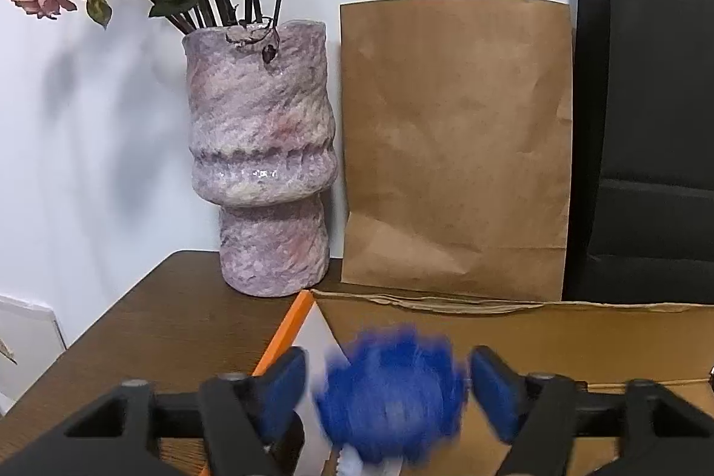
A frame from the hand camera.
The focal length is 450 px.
grip width for the blue ribbed cap at (393,407): 1.9 inches
distance from camera to the black paper bag at (702,131): 11.6 inches
measured depth of the blue ribbed cap at (393,407): 5.2 inches
the cardboard box at (544,325) depth: 10.8 inches
est. distance the brown paper bag at (456,143) to the cardboard box at (544,325): 6.9 inches
